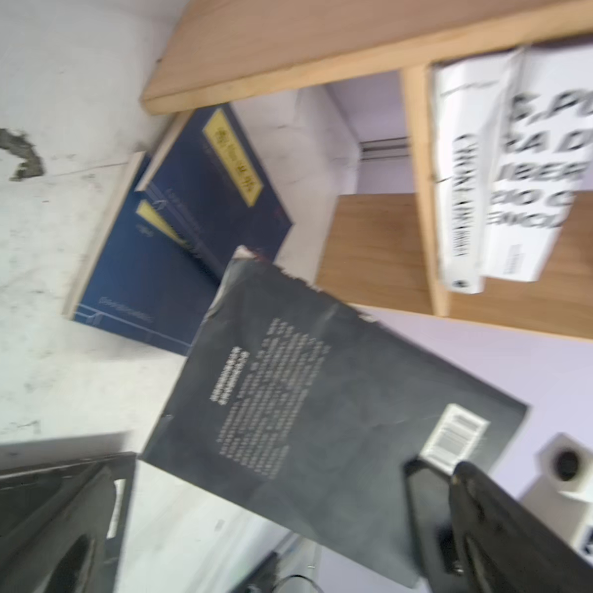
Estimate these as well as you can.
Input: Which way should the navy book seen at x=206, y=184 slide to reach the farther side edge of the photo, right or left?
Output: right
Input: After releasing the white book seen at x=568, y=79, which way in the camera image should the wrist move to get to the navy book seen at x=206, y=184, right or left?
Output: left
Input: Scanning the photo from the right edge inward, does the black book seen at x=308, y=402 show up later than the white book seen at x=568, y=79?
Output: yes
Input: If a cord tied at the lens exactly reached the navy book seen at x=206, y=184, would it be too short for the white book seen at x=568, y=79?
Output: no
